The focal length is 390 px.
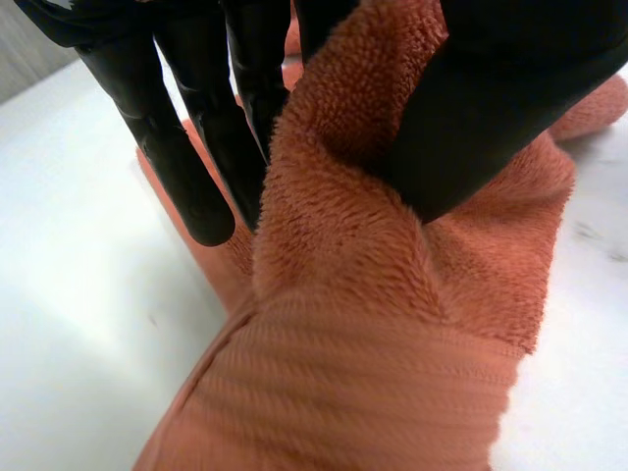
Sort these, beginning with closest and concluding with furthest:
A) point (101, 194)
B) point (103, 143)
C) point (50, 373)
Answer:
point (50, 373)
point (101, 194)
point (103, 143)

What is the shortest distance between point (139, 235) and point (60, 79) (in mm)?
427

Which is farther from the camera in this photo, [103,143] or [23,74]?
[23,74]

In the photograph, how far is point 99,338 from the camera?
0.614 feet

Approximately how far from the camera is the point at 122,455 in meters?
0.148

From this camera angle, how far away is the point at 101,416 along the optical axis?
0.160m

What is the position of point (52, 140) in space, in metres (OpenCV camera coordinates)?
(-0.248, -0.093, 0.361)

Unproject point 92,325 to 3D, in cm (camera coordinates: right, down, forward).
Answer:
(-11.3, 4.4, 19.4)

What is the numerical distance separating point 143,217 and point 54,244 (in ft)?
0.206

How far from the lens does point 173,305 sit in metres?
0.189

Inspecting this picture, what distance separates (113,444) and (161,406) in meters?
0.022

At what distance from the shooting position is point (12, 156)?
364mm

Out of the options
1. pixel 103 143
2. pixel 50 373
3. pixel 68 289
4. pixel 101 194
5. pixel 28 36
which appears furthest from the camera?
pixel 28 36

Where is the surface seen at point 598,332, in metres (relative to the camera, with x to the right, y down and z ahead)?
(0.102, 0.034, 0.138)

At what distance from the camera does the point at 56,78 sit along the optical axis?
52.9cm

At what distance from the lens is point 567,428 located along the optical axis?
0.402 ft

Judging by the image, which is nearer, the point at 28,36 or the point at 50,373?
the point at 50,373

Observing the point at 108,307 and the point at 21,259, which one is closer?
the point at 108,307

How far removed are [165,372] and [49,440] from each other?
0.052 metres

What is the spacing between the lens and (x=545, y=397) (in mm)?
129

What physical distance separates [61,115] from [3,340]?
0.973 ft

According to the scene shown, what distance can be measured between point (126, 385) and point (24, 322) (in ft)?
0.279

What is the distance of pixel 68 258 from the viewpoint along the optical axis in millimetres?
232
